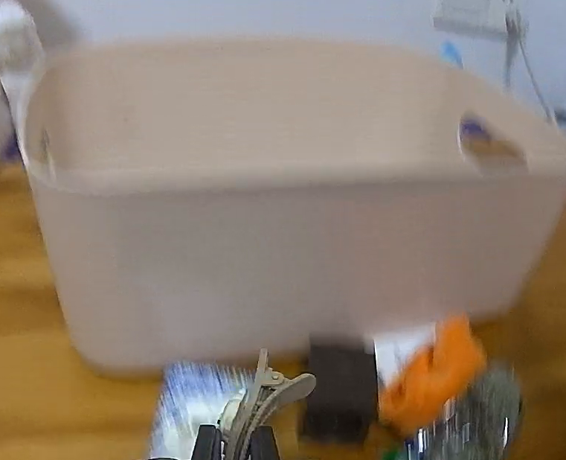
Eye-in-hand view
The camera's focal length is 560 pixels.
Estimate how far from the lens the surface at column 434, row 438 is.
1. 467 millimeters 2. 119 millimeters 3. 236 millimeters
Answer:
3. 236 millimeters
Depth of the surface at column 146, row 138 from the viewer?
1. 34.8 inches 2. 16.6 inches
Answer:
2. 16.6 inches
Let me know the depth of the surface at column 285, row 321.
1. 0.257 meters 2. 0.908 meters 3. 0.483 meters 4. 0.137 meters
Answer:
1. 0.257 meters
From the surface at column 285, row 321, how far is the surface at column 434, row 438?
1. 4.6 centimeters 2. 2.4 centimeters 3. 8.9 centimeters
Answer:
3. 8.9 centimeters
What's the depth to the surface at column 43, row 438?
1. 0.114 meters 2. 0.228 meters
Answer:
2. 0.228 meters
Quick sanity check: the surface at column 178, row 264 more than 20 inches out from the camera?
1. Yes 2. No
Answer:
2. No
